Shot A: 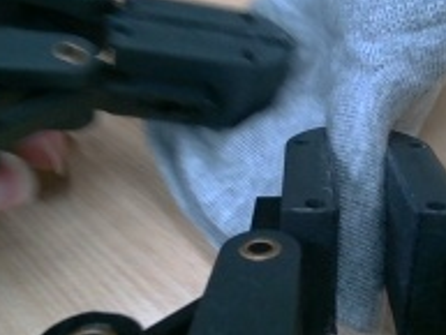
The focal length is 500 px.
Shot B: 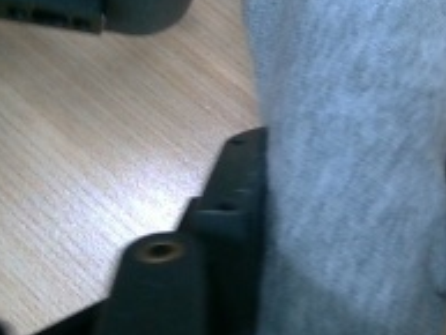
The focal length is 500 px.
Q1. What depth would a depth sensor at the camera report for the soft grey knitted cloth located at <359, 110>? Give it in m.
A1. 0.062 metres

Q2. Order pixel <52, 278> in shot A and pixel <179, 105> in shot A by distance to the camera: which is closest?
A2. pixel <179, 105> in shot A

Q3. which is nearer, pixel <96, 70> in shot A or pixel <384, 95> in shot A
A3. pixel <384, 95> in shot A

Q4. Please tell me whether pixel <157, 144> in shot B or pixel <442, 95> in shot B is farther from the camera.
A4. pixel <157, 144> in shot B

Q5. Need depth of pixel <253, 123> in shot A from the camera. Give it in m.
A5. 0.109 metres

